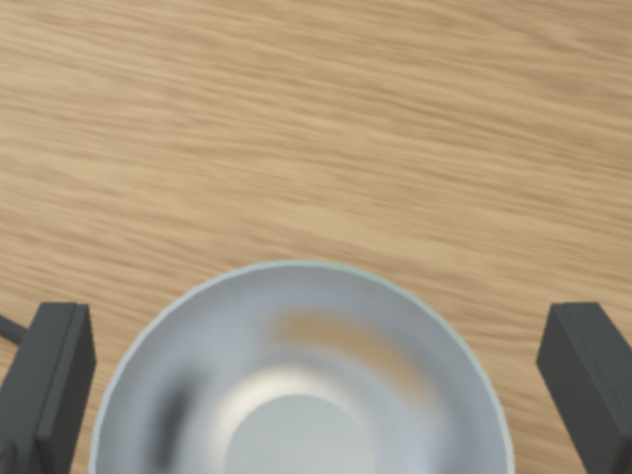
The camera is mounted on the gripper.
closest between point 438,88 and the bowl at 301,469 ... The bowl at 301,469
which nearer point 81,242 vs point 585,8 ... Point 81,242
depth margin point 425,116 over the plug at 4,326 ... 0.067 metres
